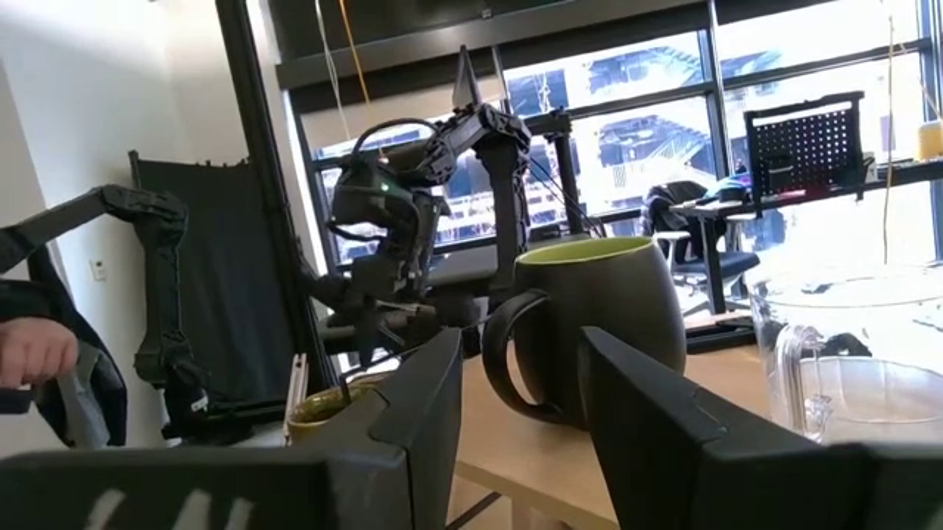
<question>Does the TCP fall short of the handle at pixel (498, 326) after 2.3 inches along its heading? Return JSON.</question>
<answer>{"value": true}</answer>
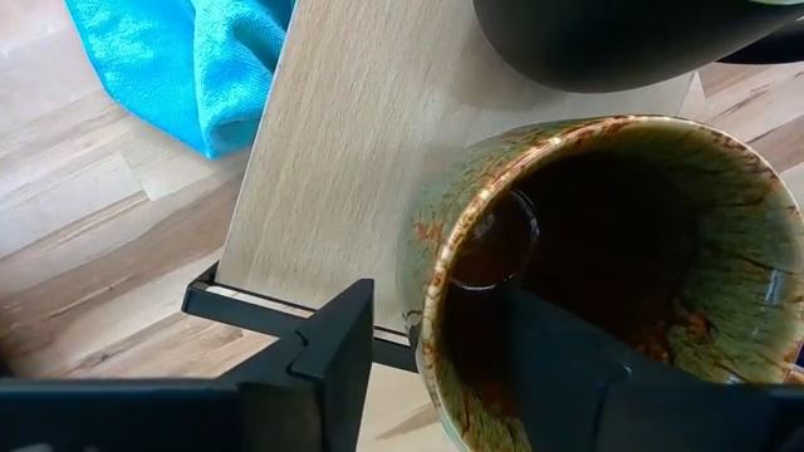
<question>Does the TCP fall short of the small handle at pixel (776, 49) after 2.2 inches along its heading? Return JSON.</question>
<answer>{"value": true}</answer>
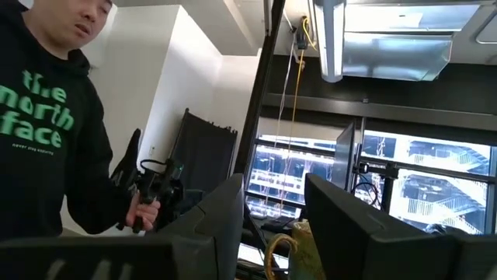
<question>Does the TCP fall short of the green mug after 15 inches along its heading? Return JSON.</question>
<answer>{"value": false}</answer>
